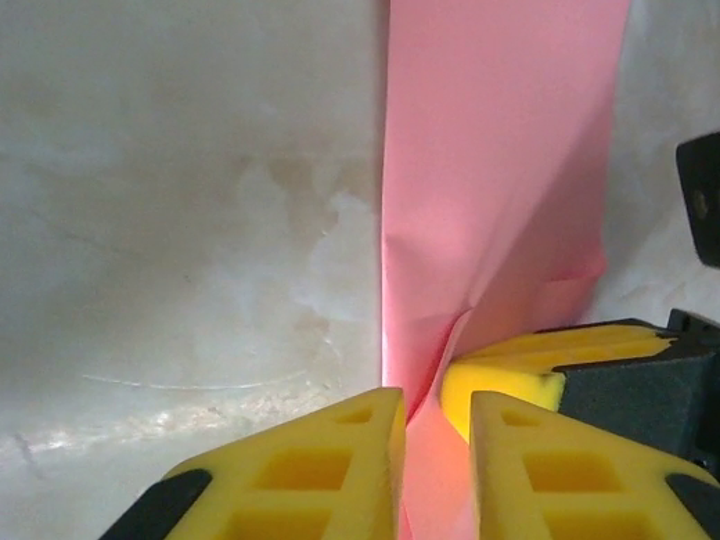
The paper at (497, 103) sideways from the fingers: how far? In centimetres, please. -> 1.6 centimeters to the right
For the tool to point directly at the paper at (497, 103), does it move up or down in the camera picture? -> up
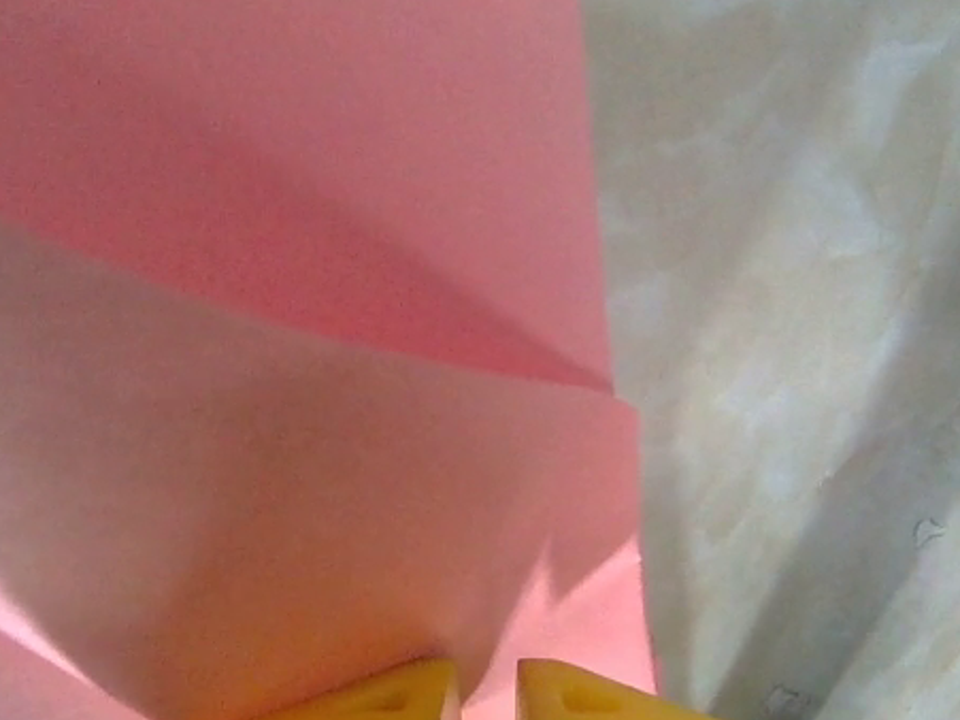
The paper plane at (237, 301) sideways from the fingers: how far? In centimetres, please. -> 1.9 centimeters to the left
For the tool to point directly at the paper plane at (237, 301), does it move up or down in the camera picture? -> up
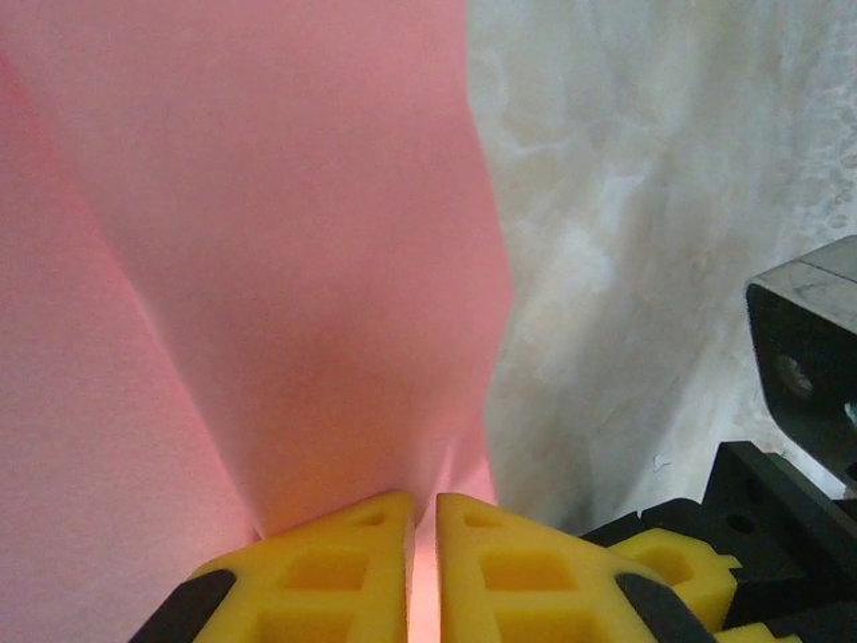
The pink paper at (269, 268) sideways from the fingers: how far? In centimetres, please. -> 2.1 centimeters to the left
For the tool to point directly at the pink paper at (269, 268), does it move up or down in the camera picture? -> up
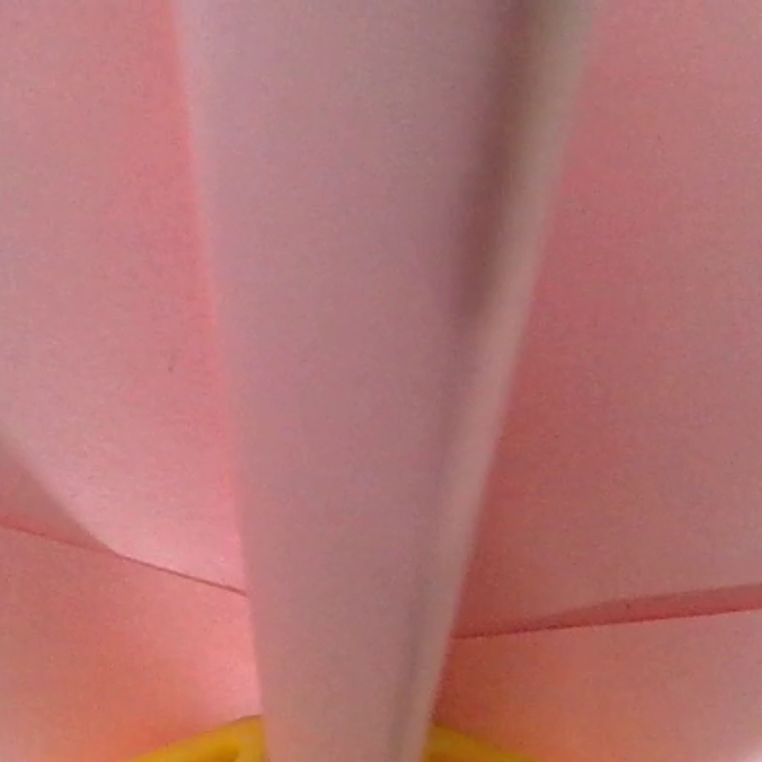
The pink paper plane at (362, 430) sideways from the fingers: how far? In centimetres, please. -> 0.2 centimeters to the right
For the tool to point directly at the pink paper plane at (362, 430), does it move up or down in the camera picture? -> up
